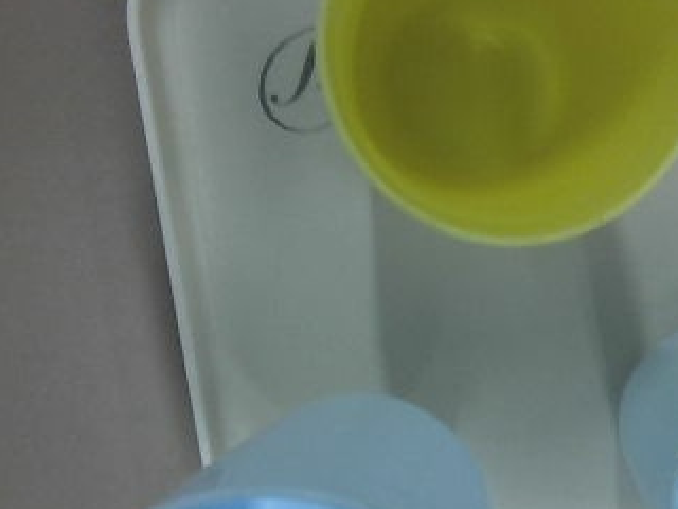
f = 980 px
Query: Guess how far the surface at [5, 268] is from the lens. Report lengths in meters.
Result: approximately 0.263 m
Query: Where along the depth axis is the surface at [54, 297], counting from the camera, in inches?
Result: approximately 10.4 in
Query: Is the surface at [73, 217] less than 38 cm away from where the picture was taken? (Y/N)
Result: Y
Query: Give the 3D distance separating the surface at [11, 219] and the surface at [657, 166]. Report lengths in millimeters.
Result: approximately 165 mm
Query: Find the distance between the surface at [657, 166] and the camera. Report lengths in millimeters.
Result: approximately 178 mm
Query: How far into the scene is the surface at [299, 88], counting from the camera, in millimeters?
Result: approximately 257 mm
